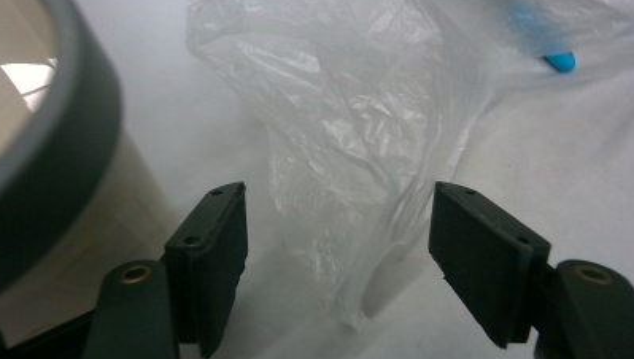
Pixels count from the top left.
Next: depth of the spot at (248, 65) minus depth of the spot at (547, 297).
Answer: approx. 10.7 cm
Using depth, how far is the spot at (371, 245) from the spot at (248, 65)?
Answer: approx. 10.3 cm
Can you measure the plastic bag at (348, 135) to the spot at (458, 324)?
Answer: approx. 8.5 cm
Does the camera see the plastic bag at (348, 135) from a shorter distance than the spot at (458, 324)? Reply YES or NO.
Answer: NO
What distance separates the spot at (485, 180) from the camera?
Answer: approx. 15.1 cm
If you stretched a string from the spot at (485, 180) straight to the spot at (542, 297), how long would it be?
Answer: approx. 9.6 cm
Which is closer to where the photo was taken from, the spot at (542, 297) or the spot at (582, 248)?
Answer: the spot at (542, 297)
Tell me the distance from the viewpoint to the spot at (371, 245).
Answer: approx. 13.5 cm
